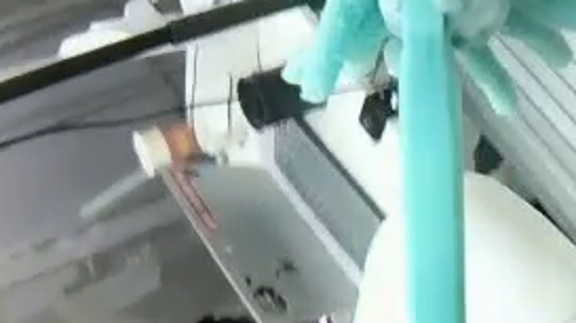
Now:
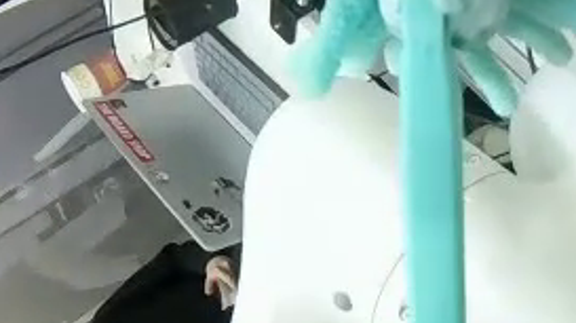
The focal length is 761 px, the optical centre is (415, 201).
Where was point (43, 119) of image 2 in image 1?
[94, 174]
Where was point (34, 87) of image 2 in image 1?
[96, 142]
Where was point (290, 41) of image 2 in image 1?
[375, 137]
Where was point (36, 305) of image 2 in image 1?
out of view
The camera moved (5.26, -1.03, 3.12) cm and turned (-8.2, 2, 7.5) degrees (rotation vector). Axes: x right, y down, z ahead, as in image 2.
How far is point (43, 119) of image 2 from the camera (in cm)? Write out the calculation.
Same point in image 1: (94, 174)
Lens distortion: too large to triangulate
Estimated depth ≈ 296.7 cm
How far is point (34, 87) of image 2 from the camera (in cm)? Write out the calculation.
Same point in image 1: (96, 142)
Lens distortion: too large to triangulate
Estimated depth ≈ 302.2 cm
